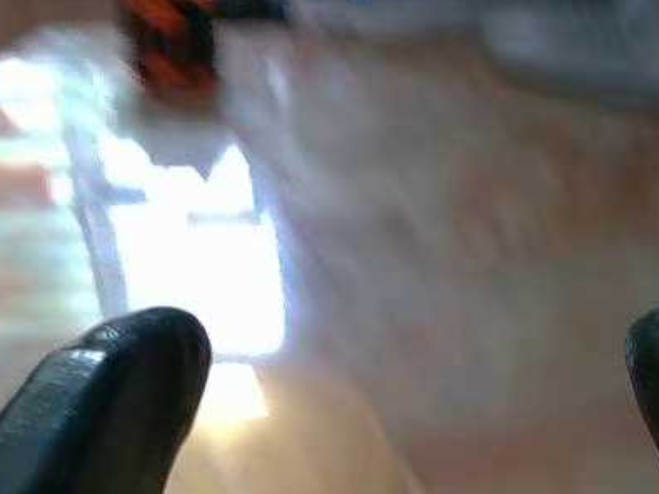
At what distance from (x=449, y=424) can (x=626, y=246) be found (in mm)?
205

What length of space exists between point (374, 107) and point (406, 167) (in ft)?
0.49

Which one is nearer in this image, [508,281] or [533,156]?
[508,281]

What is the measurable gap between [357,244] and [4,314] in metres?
0.20

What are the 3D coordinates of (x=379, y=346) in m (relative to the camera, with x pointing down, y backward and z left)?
(0.048, -0.320, -0.024)

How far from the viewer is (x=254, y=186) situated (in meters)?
0.48

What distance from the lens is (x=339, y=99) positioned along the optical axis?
66.1 cm

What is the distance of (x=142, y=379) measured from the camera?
0.261ft

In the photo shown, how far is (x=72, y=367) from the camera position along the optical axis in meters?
0.07

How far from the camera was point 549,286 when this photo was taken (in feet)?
1.21

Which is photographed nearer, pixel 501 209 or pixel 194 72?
pixel 501 209

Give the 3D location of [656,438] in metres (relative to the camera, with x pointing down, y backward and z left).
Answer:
(0.028, -0.094, -0.047)

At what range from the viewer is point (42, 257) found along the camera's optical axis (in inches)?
15.48

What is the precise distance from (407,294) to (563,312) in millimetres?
82

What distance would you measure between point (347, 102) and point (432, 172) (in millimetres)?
182

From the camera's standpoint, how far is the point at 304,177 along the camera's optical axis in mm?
494

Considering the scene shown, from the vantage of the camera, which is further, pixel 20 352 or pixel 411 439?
pixel 20 352

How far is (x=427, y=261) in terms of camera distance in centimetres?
39.0

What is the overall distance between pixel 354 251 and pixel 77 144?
278 mm

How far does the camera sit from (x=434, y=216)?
17.39 inches

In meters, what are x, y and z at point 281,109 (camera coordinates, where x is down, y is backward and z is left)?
(-0.127, -0.631, 0.044)

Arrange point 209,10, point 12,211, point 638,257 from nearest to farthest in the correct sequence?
point 638,257, point 12,211, point 209,10

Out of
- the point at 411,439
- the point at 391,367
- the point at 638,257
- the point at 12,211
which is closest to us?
the point at 411,439
